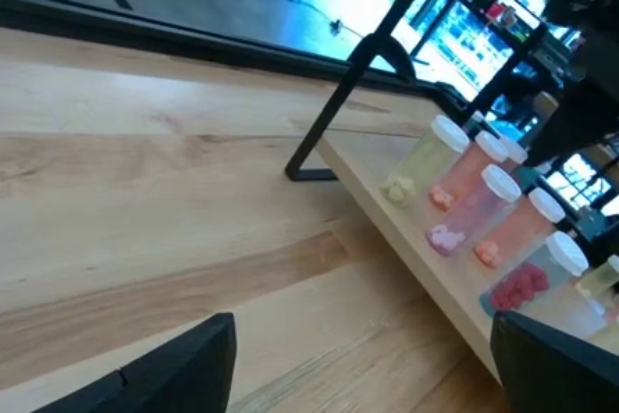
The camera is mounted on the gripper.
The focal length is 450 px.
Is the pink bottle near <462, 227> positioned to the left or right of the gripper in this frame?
right
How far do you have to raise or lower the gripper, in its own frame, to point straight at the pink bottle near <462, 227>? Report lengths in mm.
down 29 mm
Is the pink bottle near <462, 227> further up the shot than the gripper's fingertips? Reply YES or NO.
YES
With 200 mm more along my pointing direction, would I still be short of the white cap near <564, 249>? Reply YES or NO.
NO
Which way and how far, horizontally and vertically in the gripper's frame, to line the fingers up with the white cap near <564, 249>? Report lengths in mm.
right 125 mm and down 28 mm
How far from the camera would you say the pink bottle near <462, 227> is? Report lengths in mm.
approx. 295 mm
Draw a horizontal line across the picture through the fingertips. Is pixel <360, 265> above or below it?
above
